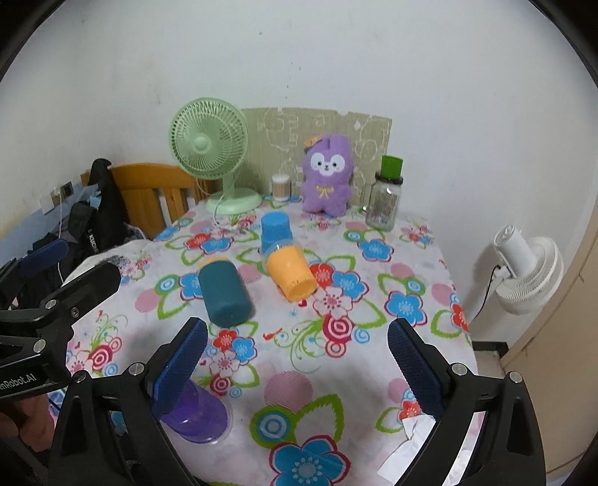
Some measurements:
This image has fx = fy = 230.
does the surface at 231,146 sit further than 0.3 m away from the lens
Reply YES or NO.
YES

